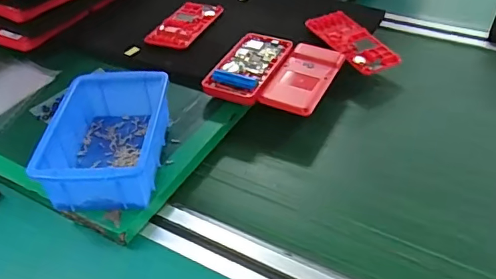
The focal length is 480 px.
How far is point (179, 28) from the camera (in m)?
0.629
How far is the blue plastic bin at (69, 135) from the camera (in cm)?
44.4
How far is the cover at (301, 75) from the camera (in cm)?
53.3
